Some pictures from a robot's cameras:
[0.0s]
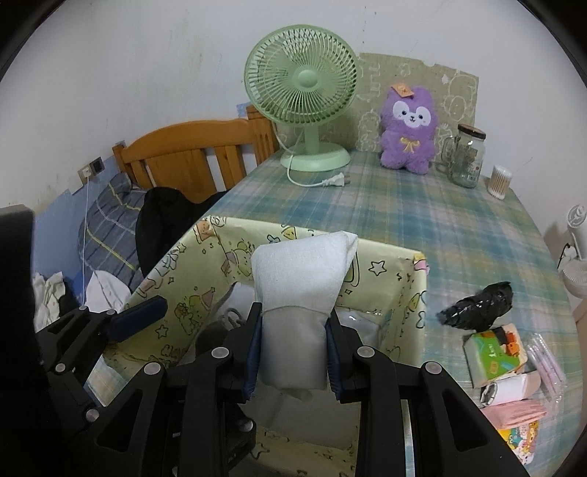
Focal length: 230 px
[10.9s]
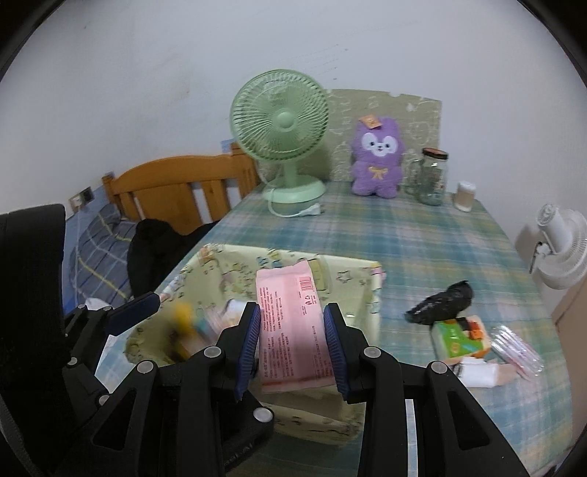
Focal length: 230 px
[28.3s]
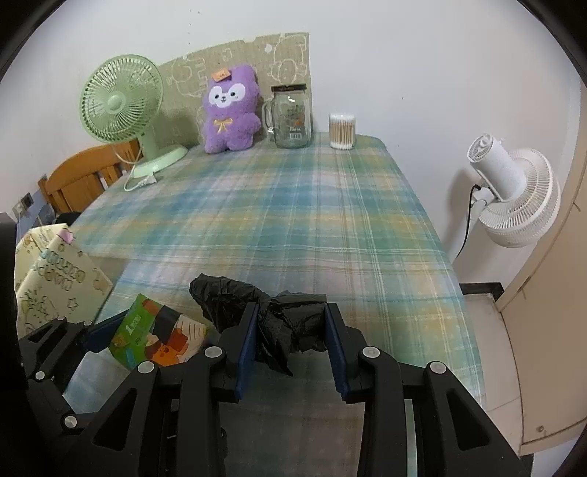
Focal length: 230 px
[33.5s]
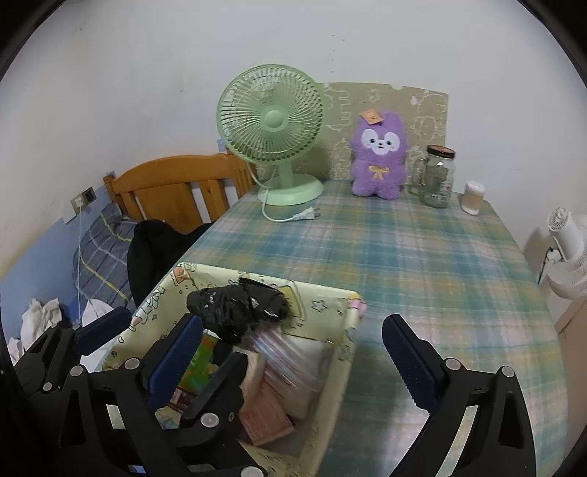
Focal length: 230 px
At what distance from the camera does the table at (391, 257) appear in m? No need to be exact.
0.34
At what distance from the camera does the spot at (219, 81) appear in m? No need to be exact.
0.50
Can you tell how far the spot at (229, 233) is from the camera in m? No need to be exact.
0.46
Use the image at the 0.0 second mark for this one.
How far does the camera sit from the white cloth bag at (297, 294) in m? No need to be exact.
0.10
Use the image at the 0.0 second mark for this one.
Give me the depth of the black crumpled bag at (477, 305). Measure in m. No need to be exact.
0.16
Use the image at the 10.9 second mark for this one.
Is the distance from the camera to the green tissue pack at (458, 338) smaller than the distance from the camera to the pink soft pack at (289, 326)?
No
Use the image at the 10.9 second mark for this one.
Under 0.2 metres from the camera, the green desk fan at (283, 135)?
No
